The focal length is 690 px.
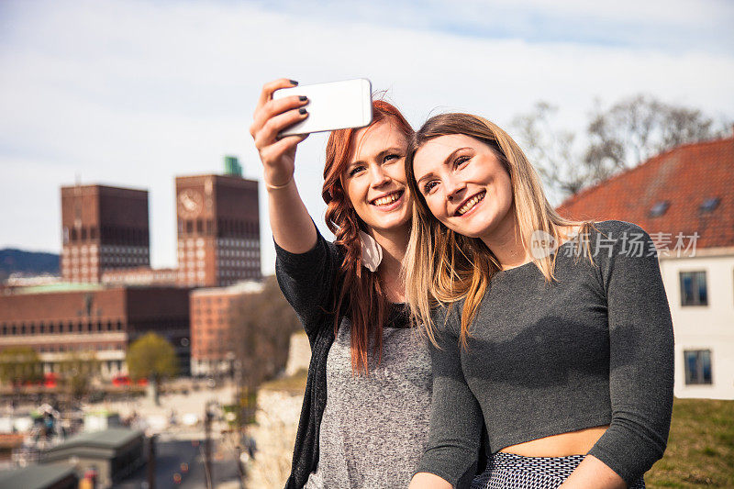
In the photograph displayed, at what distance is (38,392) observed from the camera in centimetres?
5966

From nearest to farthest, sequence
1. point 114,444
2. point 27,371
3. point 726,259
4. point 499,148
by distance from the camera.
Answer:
1. point 499,148
2. point 726,259
3. point 114,444
4. point 27,371

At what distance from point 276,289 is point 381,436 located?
36.1 m

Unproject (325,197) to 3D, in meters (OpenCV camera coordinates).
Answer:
(-0.14, -0.16, 2.37)

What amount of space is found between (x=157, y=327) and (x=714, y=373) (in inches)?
2786

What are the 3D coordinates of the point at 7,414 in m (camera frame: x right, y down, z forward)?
(-26.31, 12.43, 50.47)

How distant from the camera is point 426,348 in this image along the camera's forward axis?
2.15 meters

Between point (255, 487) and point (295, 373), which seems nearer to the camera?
point (255, 487)

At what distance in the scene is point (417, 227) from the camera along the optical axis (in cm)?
218

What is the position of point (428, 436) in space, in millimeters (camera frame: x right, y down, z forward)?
(184, 578, 2078)

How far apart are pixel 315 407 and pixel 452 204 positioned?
0.81 m

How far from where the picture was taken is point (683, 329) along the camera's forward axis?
14.2 m

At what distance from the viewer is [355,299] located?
2.22 metres

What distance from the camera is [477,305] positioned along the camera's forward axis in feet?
6.43

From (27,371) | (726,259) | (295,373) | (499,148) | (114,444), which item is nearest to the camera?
(499,148)

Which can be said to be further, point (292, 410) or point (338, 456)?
point (292, 410)

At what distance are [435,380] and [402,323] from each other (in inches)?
12.8

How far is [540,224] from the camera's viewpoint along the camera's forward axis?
6.16 feet

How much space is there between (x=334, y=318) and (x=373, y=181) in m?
0.46

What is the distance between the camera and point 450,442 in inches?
72.5

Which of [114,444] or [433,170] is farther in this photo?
[114,444]

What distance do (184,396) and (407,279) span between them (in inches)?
2205

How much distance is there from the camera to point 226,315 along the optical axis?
241ft
